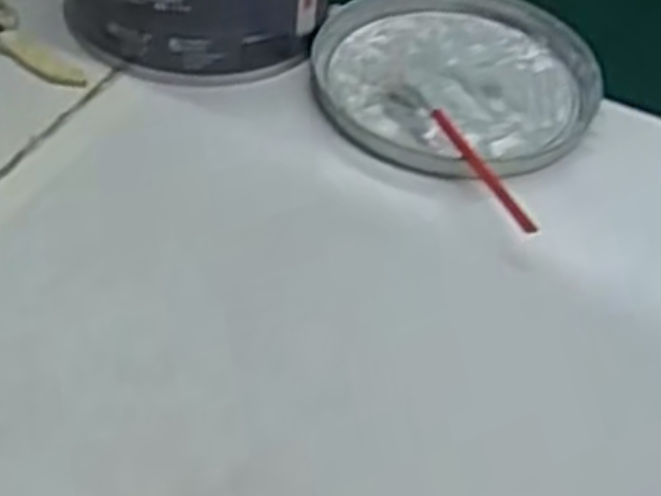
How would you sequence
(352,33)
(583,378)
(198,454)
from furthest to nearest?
1. (352,33)
2. (583,378)
3. (198,454)

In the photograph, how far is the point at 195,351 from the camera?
1.258 ft

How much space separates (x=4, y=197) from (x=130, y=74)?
9.5cm

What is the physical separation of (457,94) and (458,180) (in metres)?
0.060

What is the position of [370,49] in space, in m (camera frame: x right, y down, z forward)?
(0.019, -0.092, 0.511)

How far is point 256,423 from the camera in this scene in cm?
36.1

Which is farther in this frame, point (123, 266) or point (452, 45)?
point (452, 45)

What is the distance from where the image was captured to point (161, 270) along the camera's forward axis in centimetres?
40.7

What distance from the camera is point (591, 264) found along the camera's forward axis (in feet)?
1.464

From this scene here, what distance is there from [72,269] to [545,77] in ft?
0.773

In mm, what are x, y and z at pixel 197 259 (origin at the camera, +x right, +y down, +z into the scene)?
(-50, 4, 410)

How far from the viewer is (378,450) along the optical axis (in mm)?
356

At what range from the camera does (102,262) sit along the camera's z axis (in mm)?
407

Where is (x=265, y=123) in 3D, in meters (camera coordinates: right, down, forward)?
(-0.027, -0.053, 0.468)

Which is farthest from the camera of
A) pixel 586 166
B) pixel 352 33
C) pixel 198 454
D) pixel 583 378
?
pixel 352 33

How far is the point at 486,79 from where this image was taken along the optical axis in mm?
502

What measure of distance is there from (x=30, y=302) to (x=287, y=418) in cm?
10.4

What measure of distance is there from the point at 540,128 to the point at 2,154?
0.230 meters

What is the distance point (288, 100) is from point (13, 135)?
116mm

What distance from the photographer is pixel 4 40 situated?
0.495 m

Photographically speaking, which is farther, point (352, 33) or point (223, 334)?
point (352, 33)

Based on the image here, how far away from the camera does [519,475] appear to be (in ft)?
1.158

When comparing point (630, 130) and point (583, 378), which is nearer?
point (583, 378)
